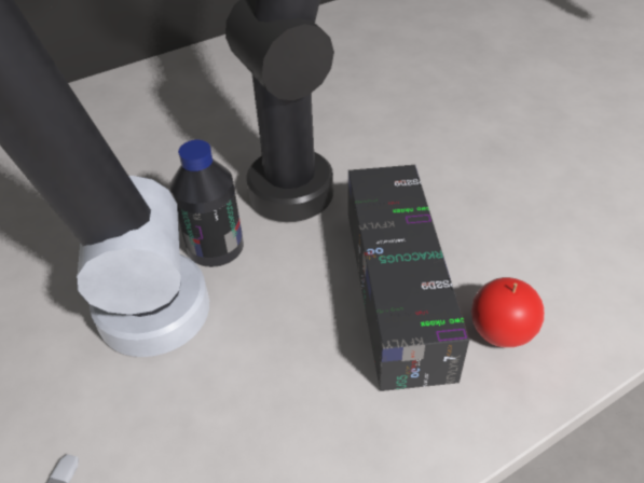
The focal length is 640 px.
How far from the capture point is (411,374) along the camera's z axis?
54.8cm

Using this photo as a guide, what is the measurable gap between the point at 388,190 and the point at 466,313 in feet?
0.470

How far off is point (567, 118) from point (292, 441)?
0.559m

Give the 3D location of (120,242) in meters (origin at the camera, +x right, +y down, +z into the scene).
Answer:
(-0.159, 0.000, 0.508)

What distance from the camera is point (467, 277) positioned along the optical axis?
65.0 centimetres

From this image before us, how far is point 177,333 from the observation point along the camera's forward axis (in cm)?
58.5

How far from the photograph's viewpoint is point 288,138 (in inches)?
25.57

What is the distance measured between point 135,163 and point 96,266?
0.307 m

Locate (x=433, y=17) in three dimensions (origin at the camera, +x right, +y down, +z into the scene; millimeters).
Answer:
(177, -357, 1021)

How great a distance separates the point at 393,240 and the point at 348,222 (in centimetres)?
12.1

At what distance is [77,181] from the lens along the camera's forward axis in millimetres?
466

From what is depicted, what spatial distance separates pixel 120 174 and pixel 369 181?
0.843 ft

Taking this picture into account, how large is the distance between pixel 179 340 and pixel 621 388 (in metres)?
0.399

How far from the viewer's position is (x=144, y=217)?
52.6cm

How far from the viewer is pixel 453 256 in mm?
671

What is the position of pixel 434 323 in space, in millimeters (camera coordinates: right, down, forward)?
(93, 68, 530)

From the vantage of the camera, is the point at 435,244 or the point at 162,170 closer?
the point at 435,244

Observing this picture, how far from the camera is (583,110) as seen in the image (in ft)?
2.757

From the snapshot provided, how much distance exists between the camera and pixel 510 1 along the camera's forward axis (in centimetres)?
105.2
